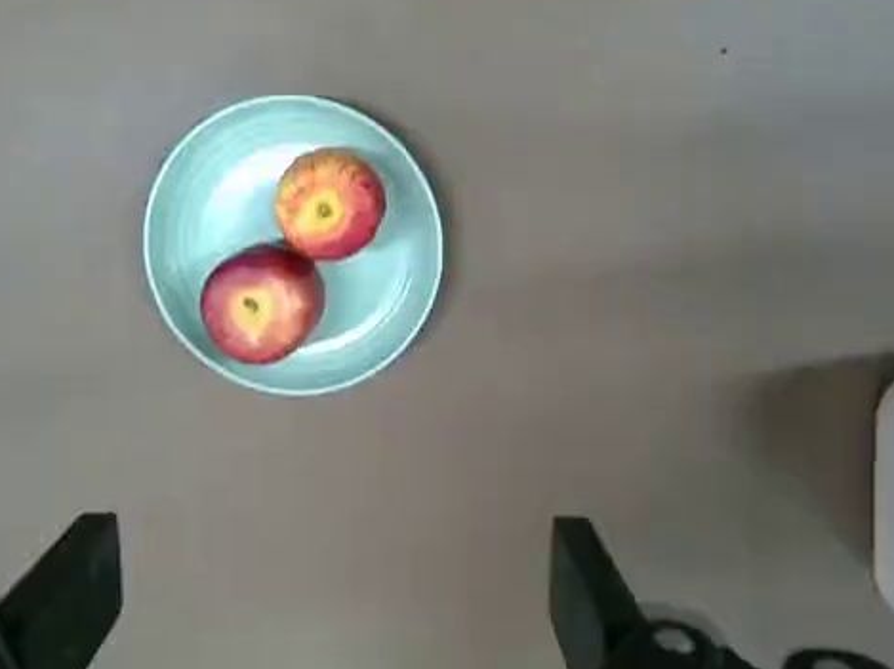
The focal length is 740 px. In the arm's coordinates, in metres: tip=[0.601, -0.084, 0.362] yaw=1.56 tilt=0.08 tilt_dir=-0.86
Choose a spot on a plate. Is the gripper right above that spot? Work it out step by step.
Plate: at (387, 298)
Going straight down, the gripper lands at: (405, 271)
Offset right in the image ~ -0.013 m
Offset up in the image ~ -0.019 m
Image right, in the arm's axes = (cos(yaw), sin(yaw)) = (cos(1.56), sin(1.56)) = (0.011, 1.000)
Image up, in the arm's axes = (-sin(yaw), cos(yaw)) = (-1.000, 0.011)
Move = offset right * image right + offset up * image up = -0.013 * (0.011, 1.000) + (-0.019) * (-1.000, 0.011) = (0.019, -0.013) m
Target = tip + move = (0.601, -0.084) + (0.019, -0.013) = (0.620, -0.097) m
Distance to move = sqrt(0.019**2 + (-0.013)**2) = 0.023 m
Lined up (within 0.02 m)? 0.023 >= 0.02, so no
